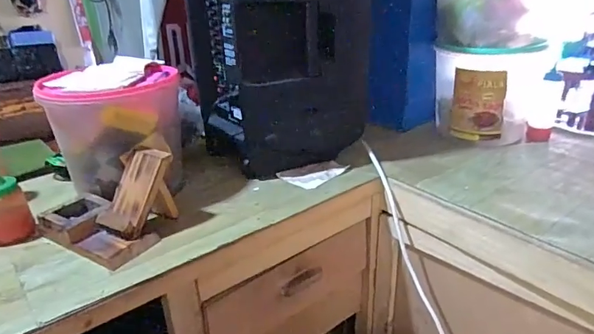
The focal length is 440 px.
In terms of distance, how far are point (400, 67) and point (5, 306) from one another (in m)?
0.951

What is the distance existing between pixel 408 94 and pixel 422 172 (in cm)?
27.0

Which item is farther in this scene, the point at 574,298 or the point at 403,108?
the point at 403,108

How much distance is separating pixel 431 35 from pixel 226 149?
583 mm

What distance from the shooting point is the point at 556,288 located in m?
0.701

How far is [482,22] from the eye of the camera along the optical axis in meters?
0.960

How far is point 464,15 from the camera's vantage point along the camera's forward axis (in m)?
0.982

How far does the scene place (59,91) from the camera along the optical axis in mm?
757

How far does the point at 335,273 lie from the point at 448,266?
0.258 meters

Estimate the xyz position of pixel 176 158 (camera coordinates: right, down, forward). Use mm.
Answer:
(-250, -17, 910)

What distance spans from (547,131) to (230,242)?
2.763ft

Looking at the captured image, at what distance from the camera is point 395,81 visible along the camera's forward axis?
44.30 inches

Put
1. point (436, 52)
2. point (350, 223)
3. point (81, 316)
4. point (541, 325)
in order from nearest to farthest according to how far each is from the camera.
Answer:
1. point (81, 316)
2. point (541, 325)
3. point (350, 223)
4. point (436, 52)

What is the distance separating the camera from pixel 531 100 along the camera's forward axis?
107.2 cm

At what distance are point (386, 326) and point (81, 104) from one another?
829 mm

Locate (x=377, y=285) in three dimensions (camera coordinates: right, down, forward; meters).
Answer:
(0.189, 0.280, 1.033)

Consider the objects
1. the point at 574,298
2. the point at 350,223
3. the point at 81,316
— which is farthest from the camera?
the point at 350,223

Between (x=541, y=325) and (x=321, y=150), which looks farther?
(x=321, y=150)

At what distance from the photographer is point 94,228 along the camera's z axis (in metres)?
0.743

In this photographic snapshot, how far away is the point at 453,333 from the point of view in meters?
0.921

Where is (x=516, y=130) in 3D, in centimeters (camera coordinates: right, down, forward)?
(55.2, -9.1, 109.8)

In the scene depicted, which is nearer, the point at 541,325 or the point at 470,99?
the point at 541,325

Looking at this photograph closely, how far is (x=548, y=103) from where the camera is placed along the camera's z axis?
1080mm
